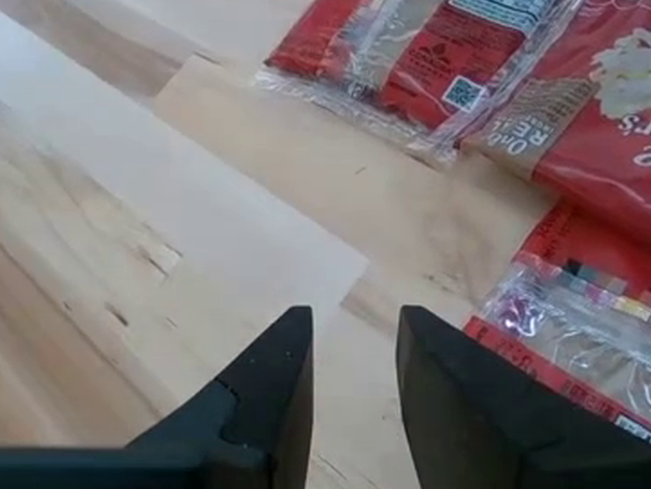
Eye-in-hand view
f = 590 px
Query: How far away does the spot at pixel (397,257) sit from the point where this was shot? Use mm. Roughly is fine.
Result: 221 mm
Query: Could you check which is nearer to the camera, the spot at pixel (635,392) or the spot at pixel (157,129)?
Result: The spot at pixel (635,392)
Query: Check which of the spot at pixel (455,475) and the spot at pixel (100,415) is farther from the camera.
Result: The spot at pixel (100,415)
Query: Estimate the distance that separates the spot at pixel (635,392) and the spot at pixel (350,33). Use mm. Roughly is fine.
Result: 179 mm
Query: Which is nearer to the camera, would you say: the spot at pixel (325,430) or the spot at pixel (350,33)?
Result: The spot at pixel (325,430)
